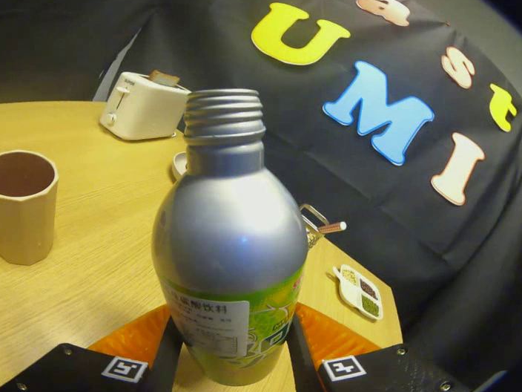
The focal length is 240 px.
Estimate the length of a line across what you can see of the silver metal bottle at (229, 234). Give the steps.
Physical size ≈ 5.6 cm
Endpoints: (157, 215), (306, 256)
Size in pixels = √((306 - 157)² + (256 - 215)²) = 155 px
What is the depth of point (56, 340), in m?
0.149
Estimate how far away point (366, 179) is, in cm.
66.6
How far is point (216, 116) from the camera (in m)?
0.072
